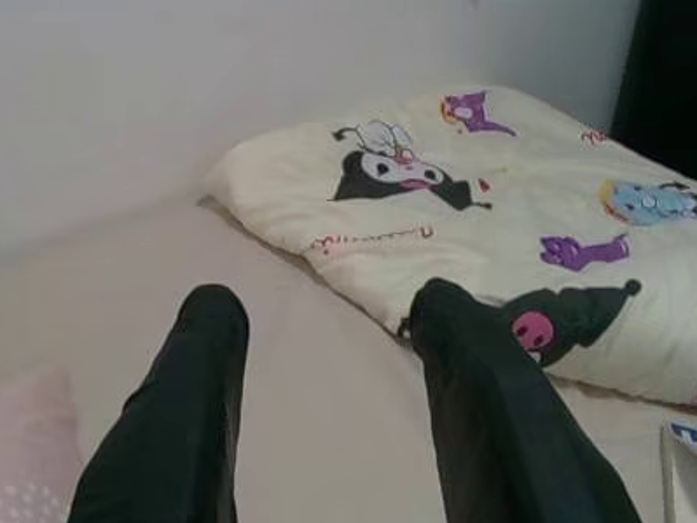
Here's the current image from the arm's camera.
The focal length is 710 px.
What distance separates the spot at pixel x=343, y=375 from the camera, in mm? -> About 761 millimetres.
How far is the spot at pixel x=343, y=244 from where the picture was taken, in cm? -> About 86.8 centimetres.
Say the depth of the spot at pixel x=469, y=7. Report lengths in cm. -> About 122.2 centimetres.
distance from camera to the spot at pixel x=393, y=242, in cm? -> About 86.7 centimetres.
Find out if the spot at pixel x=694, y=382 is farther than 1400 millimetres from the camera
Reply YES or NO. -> NO.
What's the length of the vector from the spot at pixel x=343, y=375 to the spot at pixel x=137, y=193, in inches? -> About 15.8 inches.
